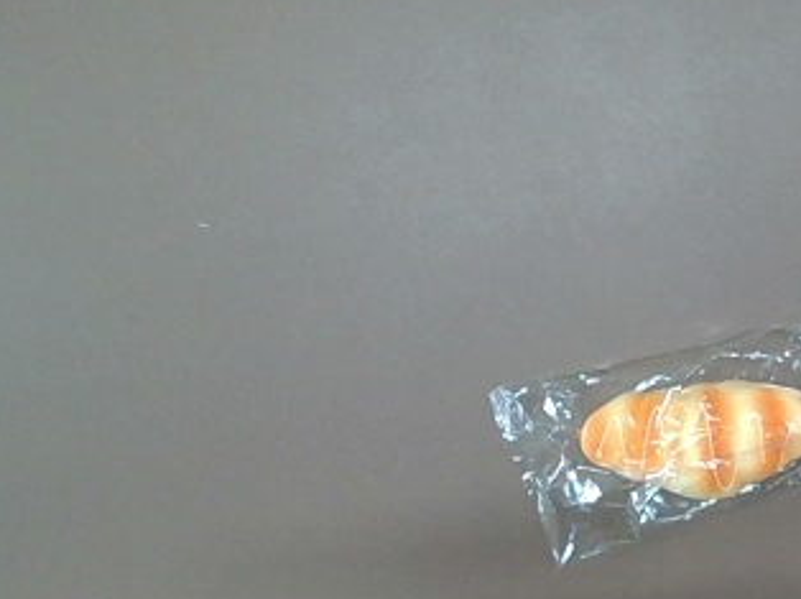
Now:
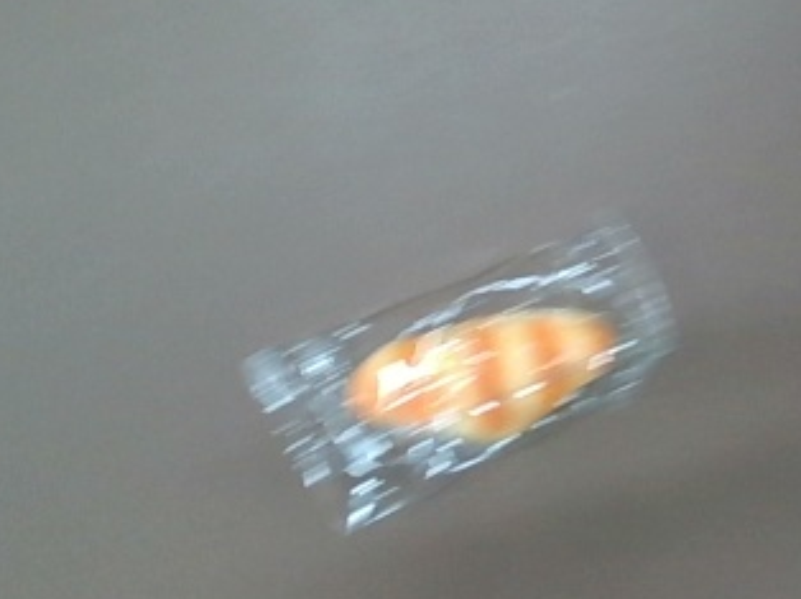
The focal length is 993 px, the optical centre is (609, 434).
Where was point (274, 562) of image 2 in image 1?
[479, 584]
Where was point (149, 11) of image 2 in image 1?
[468, 77]
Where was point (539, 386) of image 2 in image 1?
[761, 452]
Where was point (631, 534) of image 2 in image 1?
out of view
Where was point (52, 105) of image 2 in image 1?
[368, 146]
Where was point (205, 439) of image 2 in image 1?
[439, 460]
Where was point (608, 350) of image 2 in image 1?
out of view
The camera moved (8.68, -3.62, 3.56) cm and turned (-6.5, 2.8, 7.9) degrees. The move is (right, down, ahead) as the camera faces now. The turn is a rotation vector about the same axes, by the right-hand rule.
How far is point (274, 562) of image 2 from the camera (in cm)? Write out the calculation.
Match in image 1: (479, 584)
Lens distortion: small
With the camera's turn undone = (479, 584) rotated by (6.5, -2.8, -7.9) degrees = (445, 491)
Disparity in x = 445 − 274 = 171 px
Pixels from centre = 445 − 609 = -164 px
Depth = (focal length × move right − pixels from centre × move ahead) / disparity = (993 × 8.68 − (-164) × 3.56) / 171 = (8619.24 − (-583.84)) / 171 = 9203.08 / 171 = 53.8 cm
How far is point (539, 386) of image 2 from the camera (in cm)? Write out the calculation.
Match in image 1: (761, 452)
Lens distortion: small
With the camera's turn undone = (761, 452) rotated by (6.5, -2.8, -7.9) degrees = (706, 322)
Disparity in x = 706 − 539 = 167 px
Pixels from centre = 706 − 609 = 97 px
Depth = (focal length × move right − pixels from centre × move ahead) / disparity = (993 × 8.68 − 97 × 3.56) / 167 = (8619.24 − 345.32) / 167 = 8273.92 / 167 = 49.5 cm
